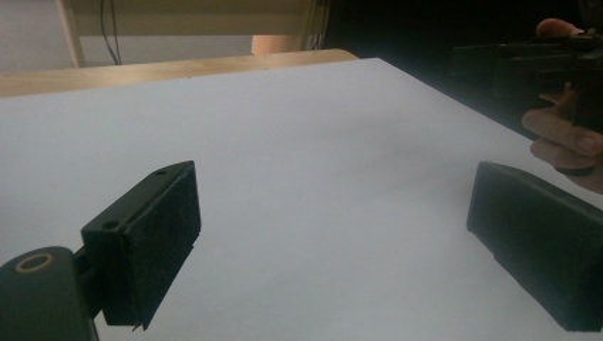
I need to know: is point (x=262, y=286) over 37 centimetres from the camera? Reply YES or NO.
NO
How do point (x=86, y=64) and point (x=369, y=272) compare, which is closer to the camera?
point (x=369, y=272)
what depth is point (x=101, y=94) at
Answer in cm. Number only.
34.6
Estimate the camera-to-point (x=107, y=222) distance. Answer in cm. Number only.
6.1
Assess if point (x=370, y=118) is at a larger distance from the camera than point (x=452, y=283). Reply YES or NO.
YES
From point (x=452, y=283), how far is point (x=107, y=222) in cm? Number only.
24.1
